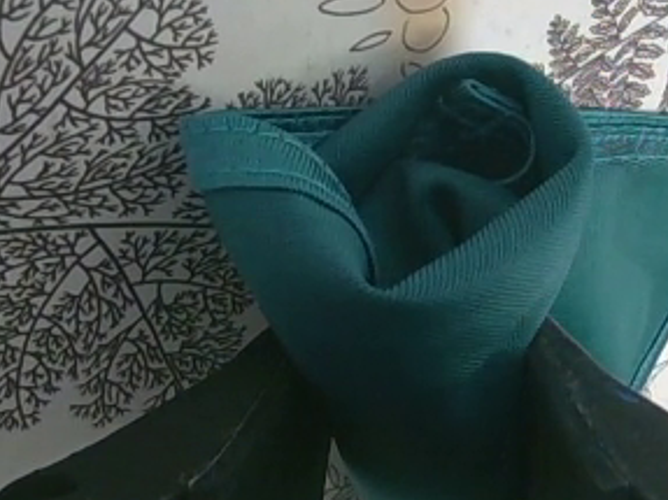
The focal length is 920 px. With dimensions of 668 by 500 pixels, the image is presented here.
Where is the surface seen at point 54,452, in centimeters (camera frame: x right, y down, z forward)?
(-4.0, 2.9, 13.7)

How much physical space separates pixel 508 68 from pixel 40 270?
68 millimetres

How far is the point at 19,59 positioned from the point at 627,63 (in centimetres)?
10.7

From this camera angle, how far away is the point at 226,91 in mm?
116

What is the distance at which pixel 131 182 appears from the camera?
116 millimetres

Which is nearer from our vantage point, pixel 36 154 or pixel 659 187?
pixel 36 154

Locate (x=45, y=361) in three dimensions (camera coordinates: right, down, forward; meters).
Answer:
(-0.038, 0.015, 0.126)

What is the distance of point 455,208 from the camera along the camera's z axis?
0.421 ft

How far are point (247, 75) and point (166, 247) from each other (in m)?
0.026

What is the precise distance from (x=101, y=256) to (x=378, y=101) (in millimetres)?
43

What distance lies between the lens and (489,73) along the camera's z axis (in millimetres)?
128

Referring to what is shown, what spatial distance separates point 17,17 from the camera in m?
0.096

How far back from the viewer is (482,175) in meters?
0.133

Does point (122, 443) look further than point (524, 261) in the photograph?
No

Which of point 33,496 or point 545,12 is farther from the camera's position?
point 545,12

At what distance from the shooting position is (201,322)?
5.45 inches

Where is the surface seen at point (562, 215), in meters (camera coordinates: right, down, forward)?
(0.030, -0.005, 0.118)

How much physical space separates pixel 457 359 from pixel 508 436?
0.018 meters

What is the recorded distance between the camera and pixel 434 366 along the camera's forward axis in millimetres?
112

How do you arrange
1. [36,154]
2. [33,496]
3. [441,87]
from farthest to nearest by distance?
1. [441,87]
2. [36,154]
3. [33,496]

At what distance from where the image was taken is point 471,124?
5.16 inches

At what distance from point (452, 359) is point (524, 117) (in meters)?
0.039

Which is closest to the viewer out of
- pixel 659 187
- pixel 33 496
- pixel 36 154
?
pixel 33 496
